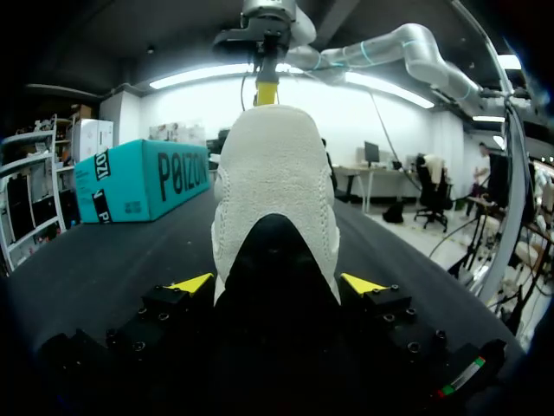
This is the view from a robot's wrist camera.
### How far into the scene is the surface at (393, 229), counting from the camera in feet?
Maybe 7 ft.

### Estimate how far from the lens the surface at (329, 145) is. (in feet)
Looks like 10 ft.

### What's the length of the vector from the surface at (283, 81) to the surface at (290, 198) in feet?
The distance is about 12 ft.

### How far off is the surface at (412, 96) from whoever took this picture in feet?
Roughly 8 ft.

